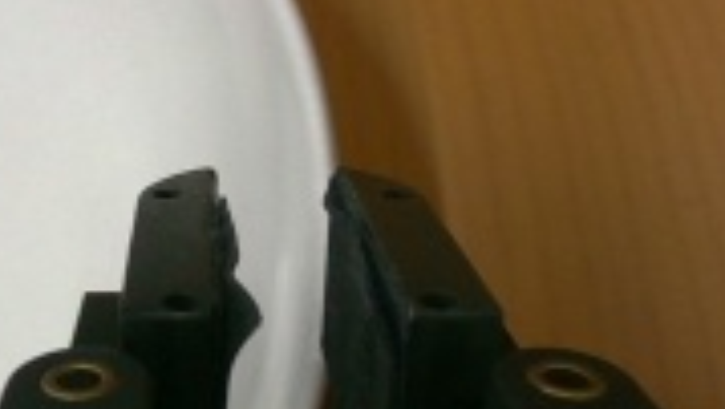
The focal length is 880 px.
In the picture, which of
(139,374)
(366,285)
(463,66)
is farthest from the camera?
(463,66)

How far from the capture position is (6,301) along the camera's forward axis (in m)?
0.160

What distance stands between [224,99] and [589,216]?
5.7 centimetres

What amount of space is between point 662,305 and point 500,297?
2.1cm

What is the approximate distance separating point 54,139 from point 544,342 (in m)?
0.100

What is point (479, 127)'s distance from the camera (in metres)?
0.137

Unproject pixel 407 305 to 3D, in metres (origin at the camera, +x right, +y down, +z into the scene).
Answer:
(0.004, 0.009, 0.082)

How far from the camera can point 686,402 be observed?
115 mm

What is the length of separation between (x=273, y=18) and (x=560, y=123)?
4.4 cm

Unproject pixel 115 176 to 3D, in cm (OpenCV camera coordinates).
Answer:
(-4.6, -0.5, 15.8)

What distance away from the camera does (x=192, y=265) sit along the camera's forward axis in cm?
8.8

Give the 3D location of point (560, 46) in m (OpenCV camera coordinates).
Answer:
(0.028, -0.023, 0.137)

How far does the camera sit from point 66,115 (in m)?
0.167

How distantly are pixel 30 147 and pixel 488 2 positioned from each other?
9.0 centimetres

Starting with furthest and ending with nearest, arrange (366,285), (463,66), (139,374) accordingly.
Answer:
1. (463,66)
2. (366,285)
3. (139,374)

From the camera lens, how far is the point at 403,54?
0.480ft

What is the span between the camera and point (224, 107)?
13.9 centimetres

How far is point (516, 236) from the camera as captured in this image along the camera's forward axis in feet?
0.426

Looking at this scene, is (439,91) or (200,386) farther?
(439,91)

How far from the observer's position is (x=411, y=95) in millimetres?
143

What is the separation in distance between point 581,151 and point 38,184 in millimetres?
99

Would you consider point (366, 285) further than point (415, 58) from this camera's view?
No
